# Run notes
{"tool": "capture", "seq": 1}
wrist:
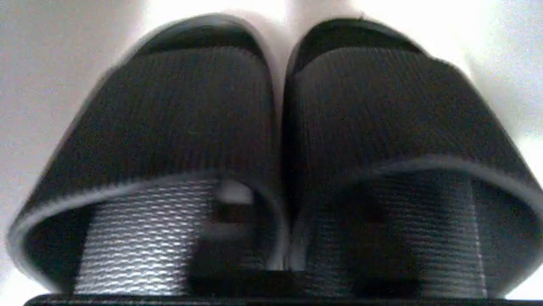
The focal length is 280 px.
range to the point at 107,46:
234mm
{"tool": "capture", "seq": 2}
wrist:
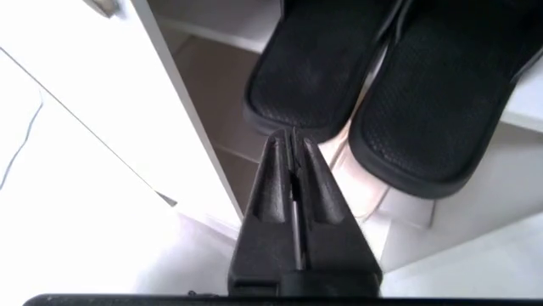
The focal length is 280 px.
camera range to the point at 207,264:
731mm
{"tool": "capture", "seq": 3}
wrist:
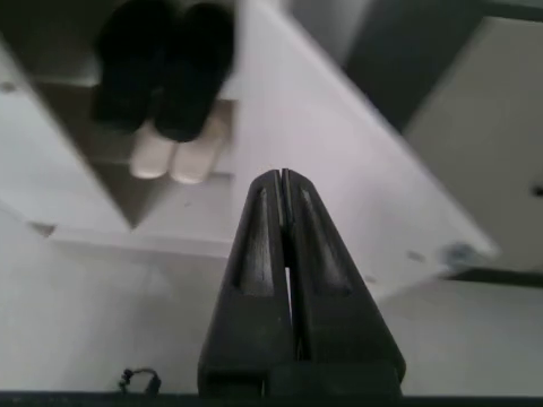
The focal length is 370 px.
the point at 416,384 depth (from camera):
997mm
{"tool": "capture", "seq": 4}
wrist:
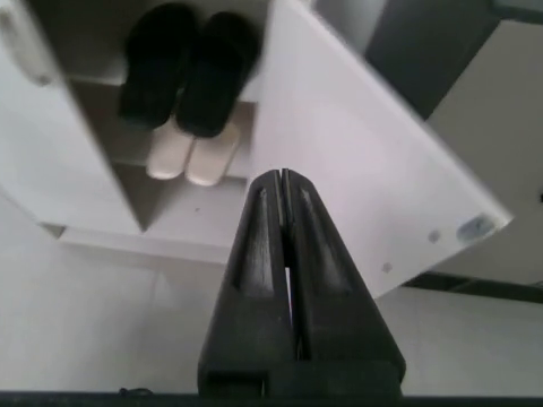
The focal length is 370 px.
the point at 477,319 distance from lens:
1105mm
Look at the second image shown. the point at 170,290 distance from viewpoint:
726mm
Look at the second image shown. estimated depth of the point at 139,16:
254mm
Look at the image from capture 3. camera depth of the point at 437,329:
1072mm
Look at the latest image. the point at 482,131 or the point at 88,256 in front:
the point at 482,131
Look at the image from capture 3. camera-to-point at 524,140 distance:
470mm
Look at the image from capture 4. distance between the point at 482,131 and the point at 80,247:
1035mm
